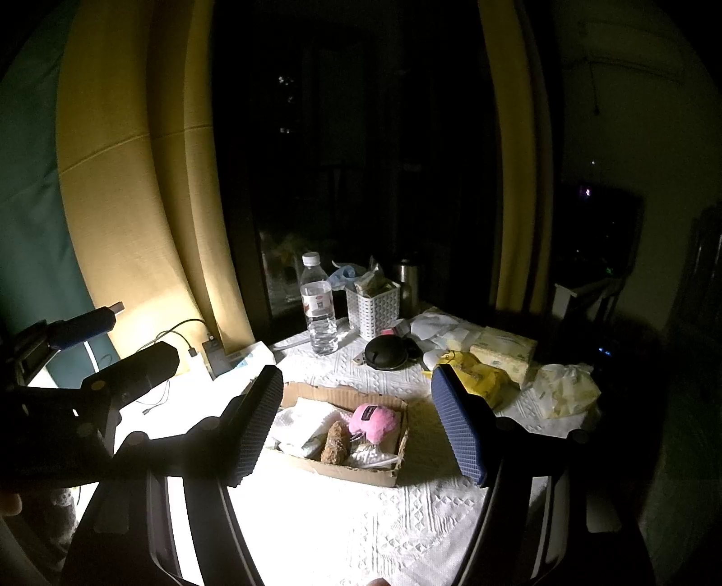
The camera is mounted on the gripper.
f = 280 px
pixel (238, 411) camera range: 3.4 inches.
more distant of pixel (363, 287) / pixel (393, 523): Pixel (363, 287).
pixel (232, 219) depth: 20.4 inches.
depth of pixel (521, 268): 31.3 inches.
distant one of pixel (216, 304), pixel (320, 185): Pixel (320, 185).
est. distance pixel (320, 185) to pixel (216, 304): 14.3 inches.
